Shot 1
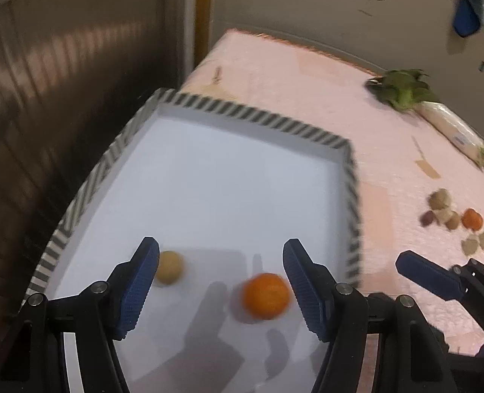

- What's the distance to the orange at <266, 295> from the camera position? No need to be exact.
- 14 cm
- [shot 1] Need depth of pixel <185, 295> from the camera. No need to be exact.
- 16 cm
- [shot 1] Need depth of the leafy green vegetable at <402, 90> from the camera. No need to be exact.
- 37 cm
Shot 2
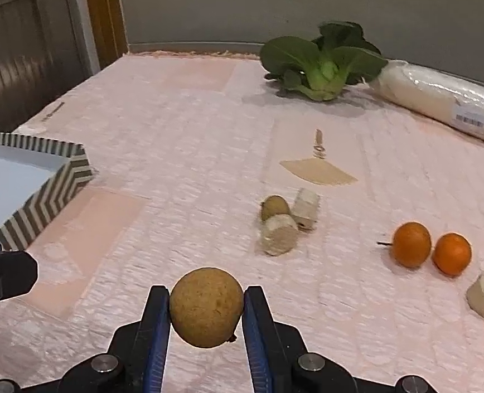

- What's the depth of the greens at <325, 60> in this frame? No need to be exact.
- 43 cm
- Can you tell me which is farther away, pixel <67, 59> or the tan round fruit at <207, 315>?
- pixel <67, 59>
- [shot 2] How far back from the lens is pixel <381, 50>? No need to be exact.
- 67 cm
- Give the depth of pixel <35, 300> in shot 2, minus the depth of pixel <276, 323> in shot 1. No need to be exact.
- 5 cm
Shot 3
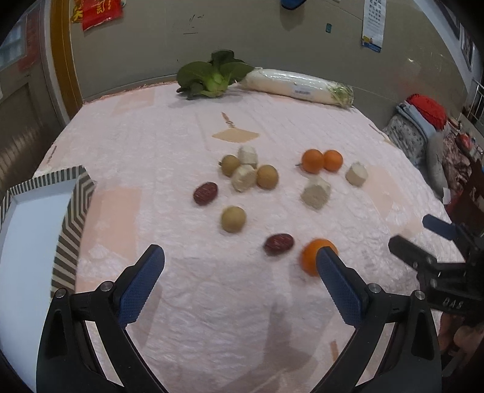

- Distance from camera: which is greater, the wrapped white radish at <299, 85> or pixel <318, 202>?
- the wrapped white radish at <299, 85>
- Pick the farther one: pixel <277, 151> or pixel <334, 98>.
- pixel <334, 98>
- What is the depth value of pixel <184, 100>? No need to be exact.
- 37 cm
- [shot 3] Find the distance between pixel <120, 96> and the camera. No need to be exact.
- 40 cm
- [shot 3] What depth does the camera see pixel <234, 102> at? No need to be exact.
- 37 cm
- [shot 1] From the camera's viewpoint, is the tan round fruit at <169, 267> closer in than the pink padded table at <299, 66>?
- yes
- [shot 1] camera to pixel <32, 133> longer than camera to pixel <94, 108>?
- no
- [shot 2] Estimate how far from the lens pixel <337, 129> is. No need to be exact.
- 40 cm
